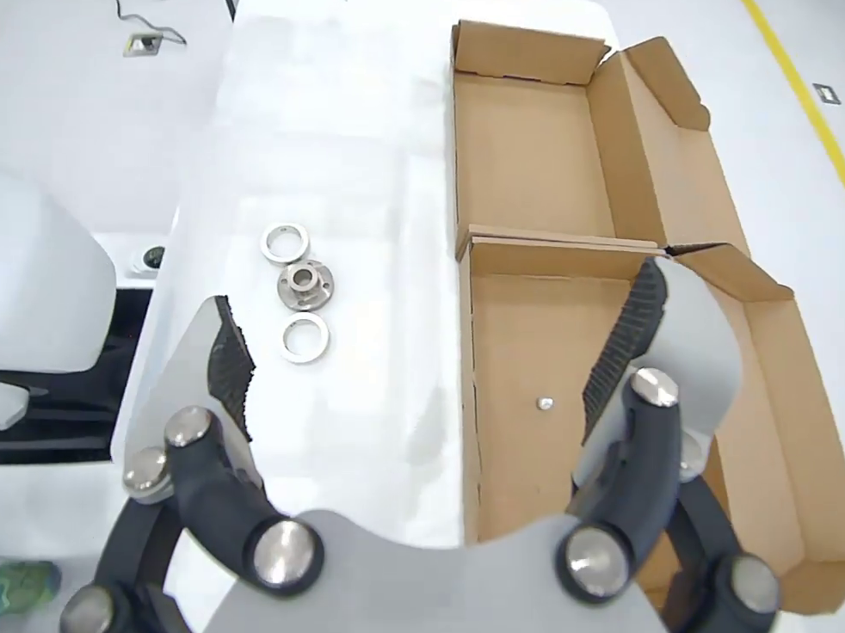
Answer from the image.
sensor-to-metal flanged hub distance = 42.0 cm
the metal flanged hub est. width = 5.4 cm
